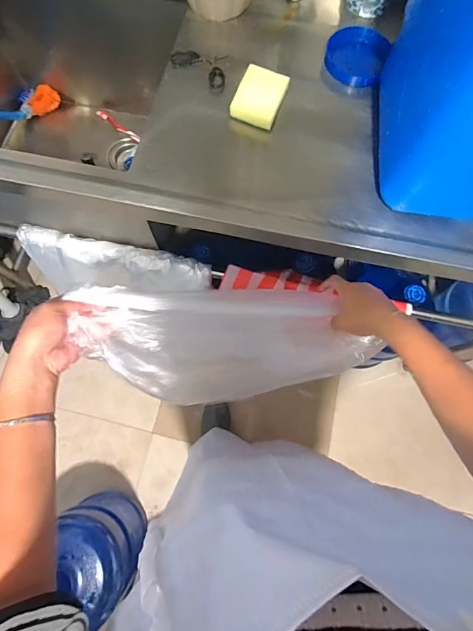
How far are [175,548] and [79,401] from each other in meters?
1.204

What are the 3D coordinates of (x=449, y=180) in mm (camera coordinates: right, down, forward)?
(303, -193, 530)

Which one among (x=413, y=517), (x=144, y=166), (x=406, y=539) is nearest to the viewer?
(x=406, y=539)

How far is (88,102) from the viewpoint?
109.2cm

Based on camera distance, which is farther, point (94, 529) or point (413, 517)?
point (94, 529)

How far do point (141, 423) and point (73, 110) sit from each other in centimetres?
102.4

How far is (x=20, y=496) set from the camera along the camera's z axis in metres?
0.369

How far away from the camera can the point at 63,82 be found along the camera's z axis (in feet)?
3.459

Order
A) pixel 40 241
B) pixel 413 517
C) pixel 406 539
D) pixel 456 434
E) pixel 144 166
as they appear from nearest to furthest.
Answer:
pixel 406 539, pixel 413 517, pixel 456 434, pixel 144 166, pixel 40 241

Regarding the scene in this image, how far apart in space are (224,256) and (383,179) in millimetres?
510

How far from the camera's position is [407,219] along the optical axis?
24.21 inches

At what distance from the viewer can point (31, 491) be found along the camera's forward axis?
37.6 centimetres

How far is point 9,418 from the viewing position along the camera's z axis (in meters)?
0.385

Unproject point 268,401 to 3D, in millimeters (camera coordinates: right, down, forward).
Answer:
(116, 308, 1417)

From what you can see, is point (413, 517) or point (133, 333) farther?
point (133, 333)

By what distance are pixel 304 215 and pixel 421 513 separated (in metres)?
0.476

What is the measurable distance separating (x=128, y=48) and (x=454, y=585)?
4.049 ft

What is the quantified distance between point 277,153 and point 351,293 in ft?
1.025

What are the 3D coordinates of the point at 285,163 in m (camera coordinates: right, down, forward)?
(0.087, -0.271, 0.666)

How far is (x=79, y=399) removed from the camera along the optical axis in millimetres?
1356

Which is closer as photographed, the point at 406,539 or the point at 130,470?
the point at 406,539

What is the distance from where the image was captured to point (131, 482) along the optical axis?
133.5cm

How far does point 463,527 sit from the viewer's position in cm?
28.2
